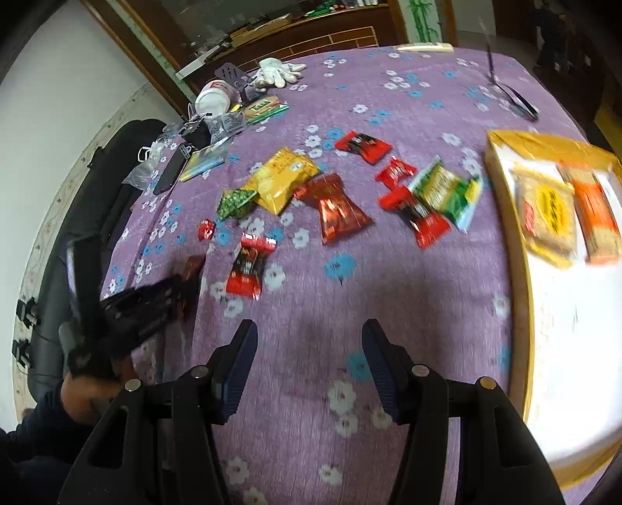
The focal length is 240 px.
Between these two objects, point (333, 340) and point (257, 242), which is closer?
point (333, 340)

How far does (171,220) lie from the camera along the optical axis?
35.4 centimetres

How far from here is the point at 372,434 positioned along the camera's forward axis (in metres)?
0.141

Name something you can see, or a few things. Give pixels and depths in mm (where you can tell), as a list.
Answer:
- white tub (216, 97): 424 mm
- orange pack (595, 218)
- gold-rimmed tray (505, 218): 155 mm
- yellow cracker pack (548, 214)
- black chair (97, 194)

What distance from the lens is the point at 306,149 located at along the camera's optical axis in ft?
0.969

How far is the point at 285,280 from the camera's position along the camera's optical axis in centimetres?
22.4

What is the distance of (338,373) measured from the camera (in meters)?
0.172

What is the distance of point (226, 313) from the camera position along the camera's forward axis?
0.749ft

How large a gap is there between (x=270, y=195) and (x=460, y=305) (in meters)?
0.212

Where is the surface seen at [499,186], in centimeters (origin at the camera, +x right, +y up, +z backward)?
(17.6, 7.0, -16.1)

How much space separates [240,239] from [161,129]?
58.43 inches

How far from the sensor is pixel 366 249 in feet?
0.684

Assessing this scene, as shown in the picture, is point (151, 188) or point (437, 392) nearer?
point (437, 392)

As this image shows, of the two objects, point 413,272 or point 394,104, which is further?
point 394,104

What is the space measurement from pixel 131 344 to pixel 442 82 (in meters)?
0.547

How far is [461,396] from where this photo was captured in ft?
0.198

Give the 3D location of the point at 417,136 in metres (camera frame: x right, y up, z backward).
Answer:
(0.132, 0.154, -0.244)

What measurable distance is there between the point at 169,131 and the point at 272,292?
1254mm
